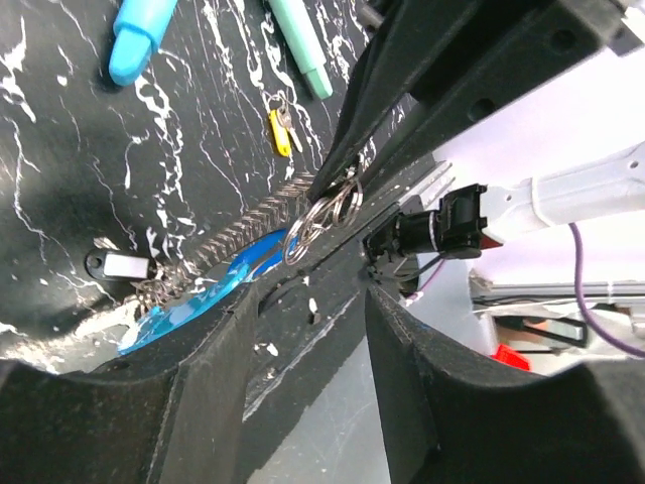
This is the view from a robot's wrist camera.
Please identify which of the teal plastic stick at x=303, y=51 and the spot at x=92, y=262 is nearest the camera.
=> the spot at x=92, y=262
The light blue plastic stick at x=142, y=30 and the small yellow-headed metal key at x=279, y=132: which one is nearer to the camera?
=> the light blue plastic stick
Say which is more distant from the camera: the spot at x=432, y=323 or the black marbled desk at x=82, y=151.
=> the spot at x=432, y=323
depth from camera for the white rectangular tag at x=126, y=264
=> around 0.277 m
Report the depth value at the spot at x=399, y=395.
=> around 0.092 m
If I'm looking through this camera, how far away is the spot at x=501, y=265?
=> around 0.835 m
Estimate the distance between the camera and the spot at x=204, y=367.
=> around 0.080 m
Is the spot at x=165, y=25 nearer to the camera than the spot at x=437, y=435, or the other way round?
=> the spot at x=437, y=435
